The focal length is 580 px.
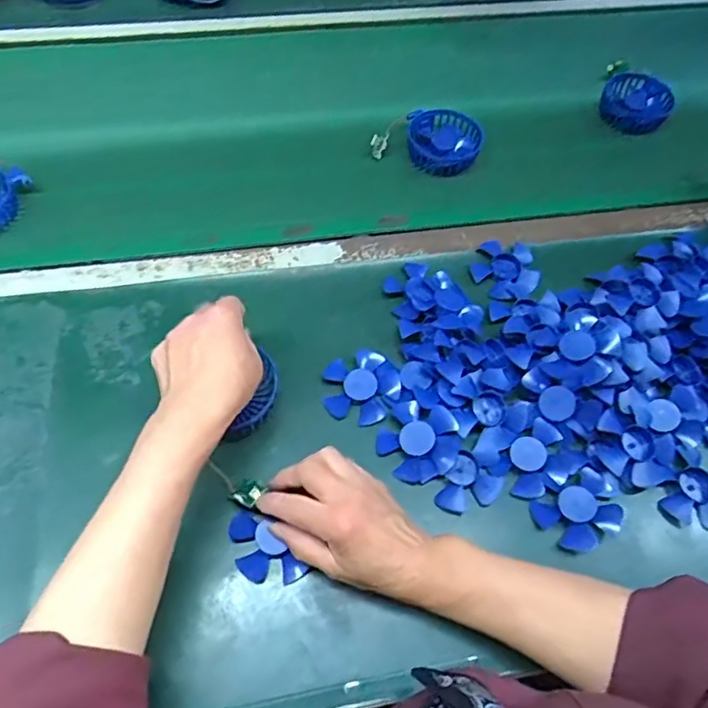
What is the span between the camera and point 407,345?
56.1cm

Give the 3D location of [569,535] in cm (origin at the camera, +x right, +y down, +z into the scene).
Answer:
(18.0, 15.1, 48.2)

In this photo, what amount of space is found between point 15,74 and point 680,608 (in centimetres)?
100.0

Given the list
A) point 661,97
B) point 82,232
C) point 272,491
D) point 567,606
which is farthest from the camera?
point 82,232

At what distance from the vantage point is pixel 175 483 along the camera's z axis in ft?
1.273

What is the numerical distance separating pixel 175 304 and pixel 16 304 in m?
0.153

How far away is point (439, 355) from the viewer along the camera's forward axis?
0.550 m

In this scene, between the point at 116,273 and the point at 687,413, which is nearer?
the point at 687,413

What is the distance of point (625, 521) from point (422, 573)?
190 millimetres

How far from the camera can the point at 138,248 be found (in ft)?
2.964

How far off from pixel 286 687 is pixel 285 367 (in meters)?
0.265

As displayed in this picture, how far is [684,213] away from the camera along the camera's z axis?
710 mm

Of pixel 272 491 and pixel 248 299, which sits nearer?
pixel 272 491

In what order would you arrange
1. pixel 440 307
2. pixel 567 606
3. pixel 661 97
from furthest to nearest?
1. pixel 661 97
2. pixel 440 307
3. pixel 567 606

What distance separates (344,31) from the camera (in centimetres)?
81.8

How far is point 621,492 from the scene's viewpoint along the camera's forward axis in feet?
1.630

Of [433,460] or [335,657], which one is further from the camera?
[433,460]

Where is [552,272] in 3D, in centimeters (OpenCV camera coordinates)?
(21.2, -8.7, 61.7)

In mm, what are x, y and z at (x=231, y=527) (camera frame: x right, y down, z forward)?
(-100, 142, 473)

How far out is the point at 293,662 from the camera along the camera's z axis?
0.430 metres

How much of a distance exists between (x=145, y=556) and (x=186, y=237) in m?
0.629

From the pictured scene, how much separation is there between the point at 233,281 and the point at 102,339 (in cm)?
13.8

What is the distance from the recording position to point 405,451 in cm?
51.1
